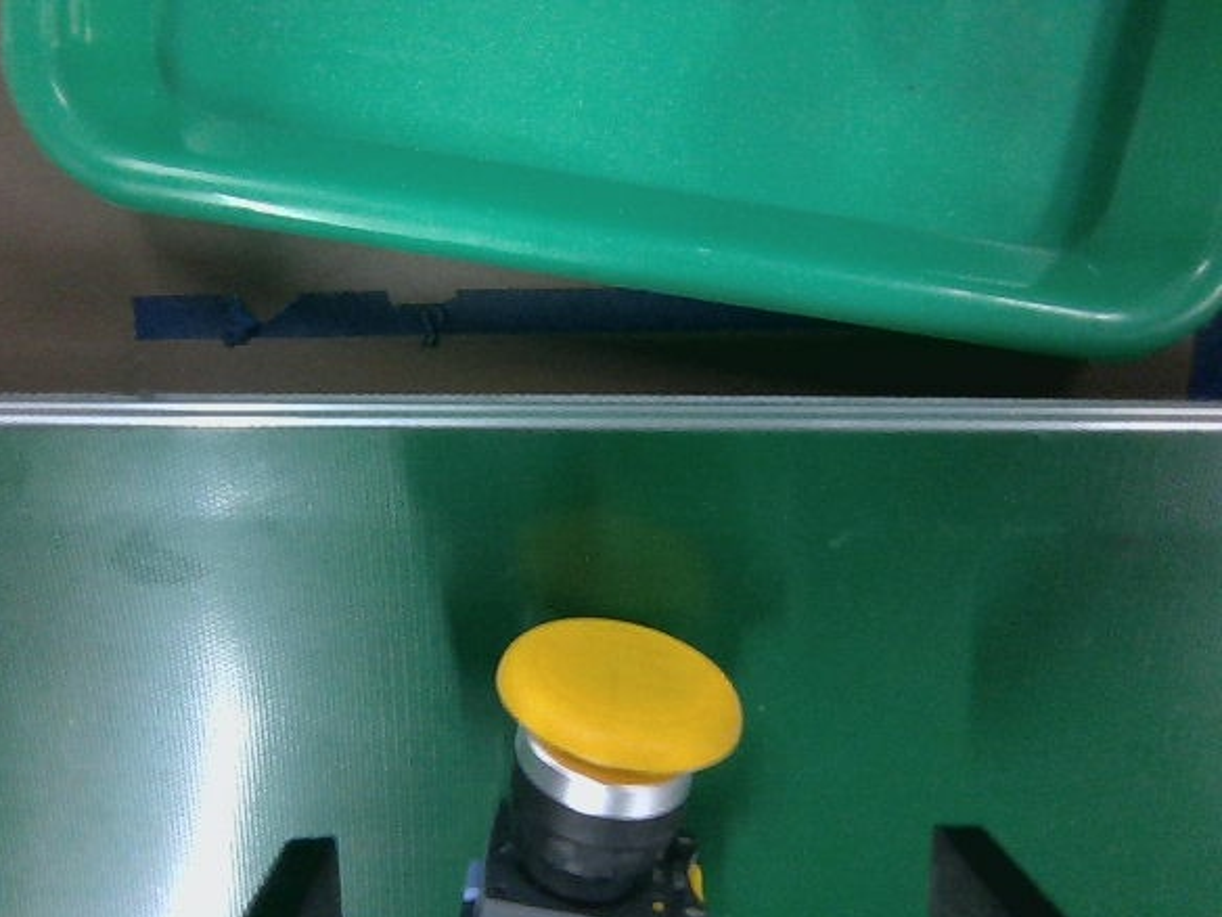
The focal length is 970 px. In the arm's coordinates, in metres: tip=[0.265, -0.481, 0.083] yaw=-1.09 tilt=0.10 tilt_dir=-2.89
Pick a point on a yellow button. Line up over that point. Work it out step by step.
Yellow button: pixel (620, 696)
Going straight down, the gripper lands at: (628, 853)
Offset right in the picture: about -0.001 m
Offset up in the picture: about 0.028 m
Picture right, in the arm's axes = (cos(yaw), sin(yaw)) = (cos(-1.09), sin(-1.09)) = (0.462, -0.887)
Picture up, in the arm's axes = (-sin(yaw), cos(yaw)) = (0.887, 0.462)
Move = offset right * picture right + offset up * picture up = -0.001 * (0.462, -0.887) + 0.028 * (0.887, 0.462) = (0.024, 0.014) m
Goal = tip + move = (0.265, -0.481) + (0.024, 0.014) = (0.289, -0.467) m
Distance to move = sqrt(0.024^2 + 0.014^2) = 0.028 m
Lined up already (within 0.02 m)? 0.028 >= 0.02, so no
